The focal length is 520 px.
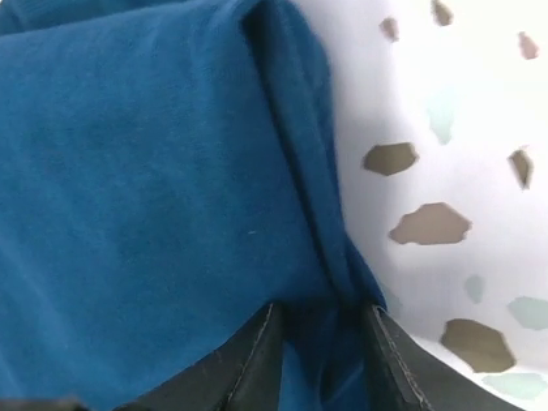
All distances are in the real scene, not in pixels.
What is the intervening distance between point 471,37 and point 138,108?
0.075 meters

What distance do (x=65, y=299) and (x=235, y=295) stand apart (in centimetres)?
6.0

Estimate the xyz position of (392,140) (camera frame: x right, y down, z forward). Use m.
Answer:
(0.029, -0.016, 0.127)

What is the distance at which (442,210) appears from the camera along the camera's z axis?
0.417 feet

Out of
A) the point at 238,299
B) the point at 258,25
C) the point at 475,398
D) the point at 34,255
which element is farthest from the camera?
the point at 34,255

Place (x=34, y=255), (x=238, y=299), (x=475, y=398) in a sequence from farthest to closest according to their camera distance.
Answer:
(x=34, y=255), (x=238, y=299), (x=475, y=398)

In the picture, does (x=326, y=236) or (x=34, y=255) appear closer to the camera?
(x=326, y=236)

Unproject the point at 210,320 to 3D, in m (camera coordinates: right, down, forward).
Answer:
(-0.018, 0.033, 0.146)

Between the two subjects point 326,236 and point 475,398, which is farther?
point 326,236

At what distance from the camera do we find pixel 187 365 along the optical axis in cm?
15.8

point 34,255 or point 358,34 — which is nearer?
point 358,34

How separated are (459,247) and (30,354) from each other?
0.511ft

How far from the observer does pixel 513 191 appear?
0.385ft

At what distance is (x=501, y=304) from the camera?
0.129 metres

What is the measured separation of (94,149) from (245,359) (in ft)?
0.214

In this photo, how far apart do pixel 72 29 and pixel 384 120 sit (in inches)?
3.02

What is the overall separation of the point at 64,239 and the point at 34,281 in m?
0.028

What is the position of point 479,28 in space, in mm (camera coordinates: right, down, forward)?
(44, -38, 109)

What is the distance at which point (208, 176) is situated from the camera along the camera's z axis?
122 mm

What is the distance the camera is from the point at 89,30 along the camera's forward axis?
0.413 feet

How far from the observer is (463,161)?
120mm

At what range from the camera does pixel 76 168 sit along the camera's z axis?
13.5cm

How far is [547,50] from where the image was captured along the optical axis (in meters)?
0.105
